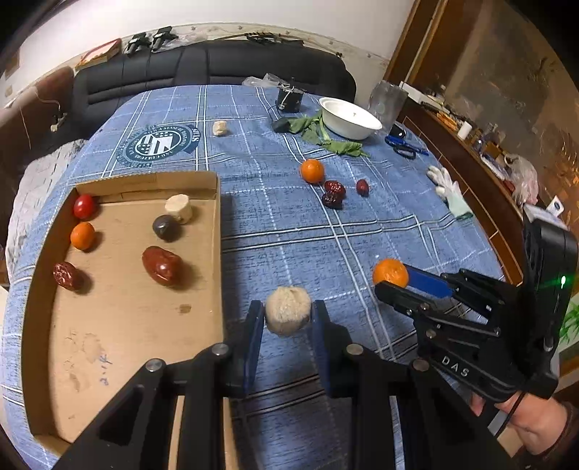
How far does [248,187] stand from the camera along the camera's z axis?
272mm

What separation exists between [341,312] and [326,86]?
1.31m

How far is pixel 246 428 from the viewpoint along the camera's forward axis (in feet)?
0.42

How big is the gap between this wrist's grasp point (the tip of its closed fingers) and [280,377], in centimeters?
7.7

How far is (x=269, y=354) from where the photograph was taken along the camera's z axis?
170mm

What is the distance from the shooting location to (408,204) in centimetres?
33.8

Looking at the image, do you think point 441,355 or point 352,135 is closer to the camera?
point 441,355

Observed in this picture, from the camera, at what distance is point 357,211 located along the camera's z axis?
293 millimetres

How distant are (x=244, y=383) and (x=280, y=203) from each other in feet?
0.75

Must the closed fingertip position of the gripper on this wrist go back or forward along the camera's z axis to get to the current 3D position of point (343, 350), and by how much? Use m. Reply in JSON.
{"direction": "back", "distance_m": 0.055}

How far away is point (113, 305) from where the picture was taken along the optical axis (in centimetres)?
15.3

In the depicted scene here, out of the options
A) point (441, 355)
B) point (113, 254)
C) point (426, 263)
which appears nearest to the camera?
point (441, 355)

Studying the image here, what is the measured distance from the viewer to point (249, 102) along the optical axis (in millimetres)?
436

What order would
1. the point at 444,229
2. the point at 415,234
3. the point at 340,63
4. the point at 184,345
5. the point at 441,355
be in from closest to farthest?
the point at 441,355, the point at 184,345, the point at 415,234, the point at 444,229, the point at 340,63

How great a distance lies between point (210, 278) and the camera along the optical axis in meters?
0.20

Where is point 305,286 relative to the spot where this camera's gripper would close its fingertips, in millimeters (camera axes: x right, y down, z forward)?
(20, 2, 84)

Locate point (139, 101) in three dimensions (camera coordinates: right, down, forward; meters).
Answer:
(-0.359, -0.361, 0.364)

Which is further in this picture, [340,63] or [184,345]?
[340,63]

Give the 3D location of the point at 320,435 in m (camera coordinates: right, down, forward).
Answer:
(0.028, 0.154, 0.134)

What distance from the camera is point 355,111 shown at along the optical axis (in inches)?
17.43

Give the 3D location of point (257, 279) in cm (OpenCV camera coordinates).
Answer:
(-2.7, 2.9, 20.7)

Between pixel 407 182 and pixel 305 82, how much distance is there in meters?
1.05

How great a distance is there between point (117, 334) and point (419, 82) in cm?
143.5

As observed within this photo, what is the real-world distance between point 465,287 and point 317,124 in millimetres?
419

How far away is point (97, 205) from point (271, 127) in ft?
1.06

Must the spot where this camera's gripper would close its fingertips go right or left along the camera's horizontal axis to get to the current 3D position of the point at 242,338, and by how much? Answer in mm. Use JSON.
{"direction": "left", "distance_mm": 17}
